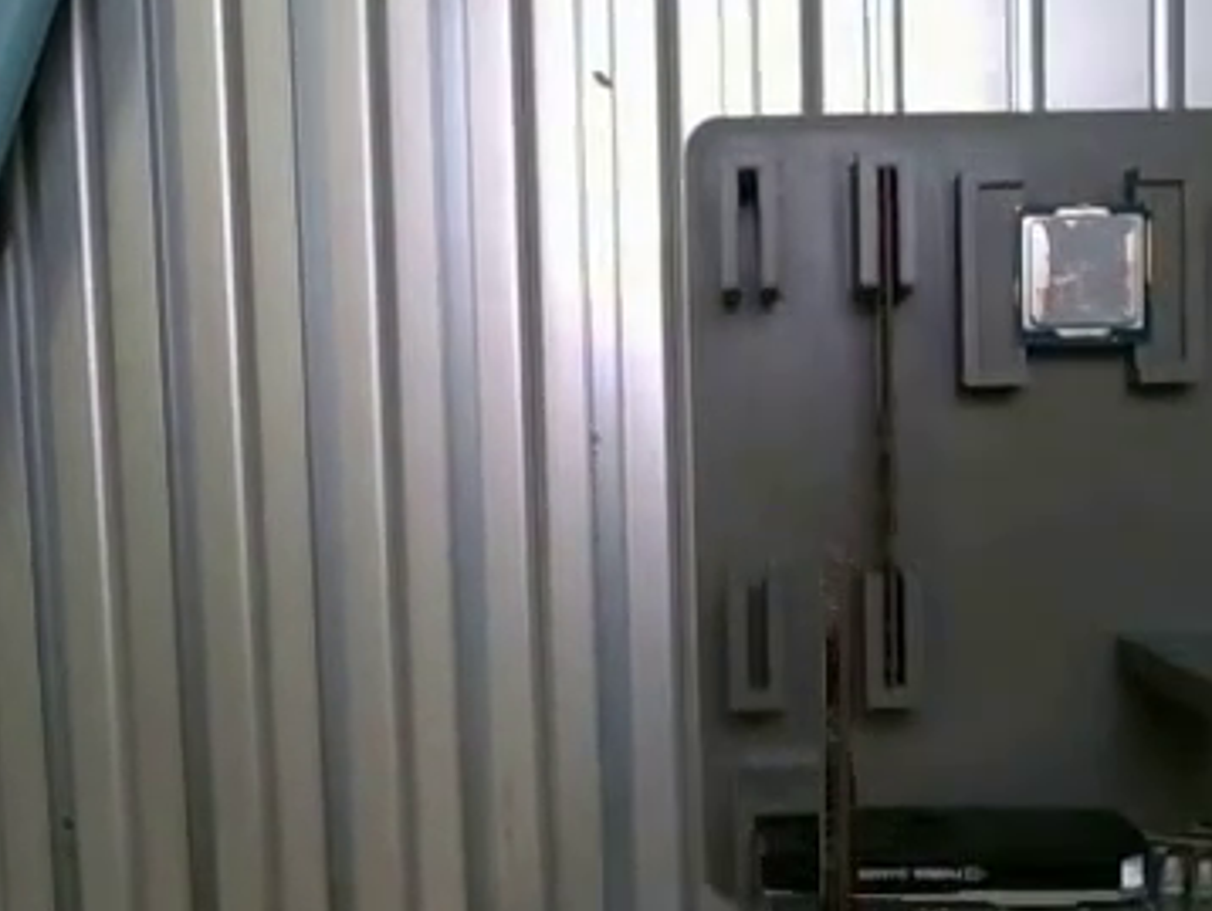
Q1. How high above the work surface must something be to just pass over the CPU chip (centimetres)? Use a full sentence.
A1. Measured up from the work surface, the highest point of the CPU chip is at 1.9 centimeters.

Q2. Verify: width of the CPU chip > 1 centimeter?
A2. Yes

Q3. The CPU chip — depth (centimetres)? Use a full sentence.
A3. The camera's distance to the CPU chip comes out to 35.0 centimeters.

